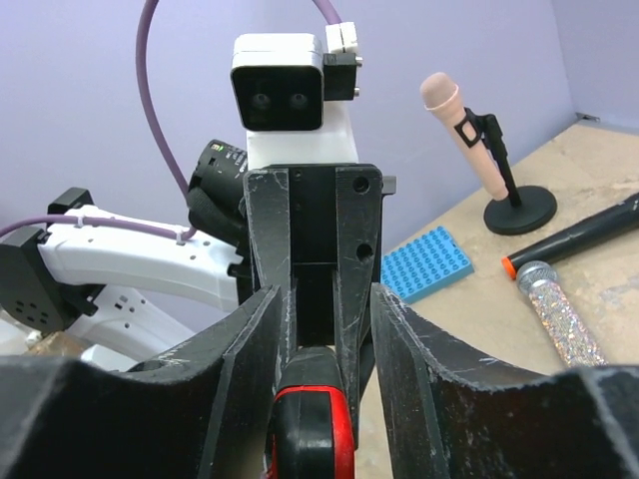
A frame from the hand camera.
the surface at (598, 90) range from camera (millimeters) = 721
the surface at (570, 351) depth (millimeters) = 421
the surface at (598, 90) / the surface at (358, 318) distance (millimeters) = 806
further back: the surface at (306, 205) or the surface at (393, 413) = surface at (306, 205)
the surface at (358, 318) camera range (millimeters) = 167
